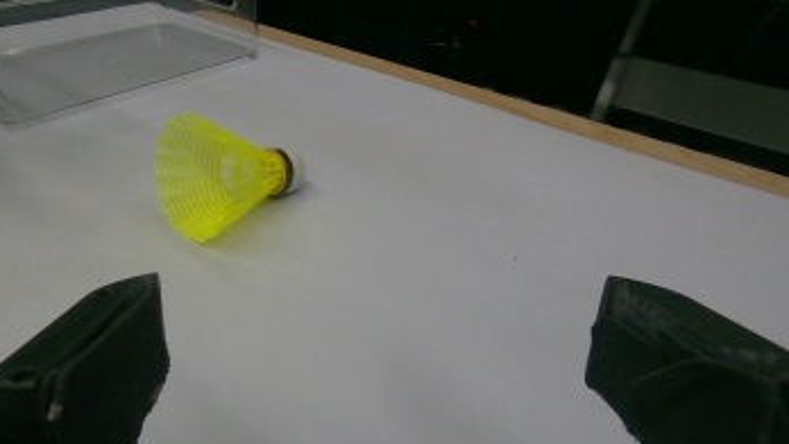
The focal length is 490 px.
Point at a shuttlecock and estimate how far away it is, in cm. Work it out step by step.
Position in the image: (221, 175)
Endpoints: (198, 242), (240, 139)
Apparent size = sqrt((240 - 198)^2 + (242 - 139)^2) = 111 px
True size ≈ 5.9 cm
Depth = focal length * true size / apparent size = 490 * 5.9 / 111 = 26.0 cm
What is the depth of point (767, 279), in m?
0.261
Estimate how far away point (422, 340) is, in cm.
21.3
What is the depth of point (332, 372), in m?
0.198
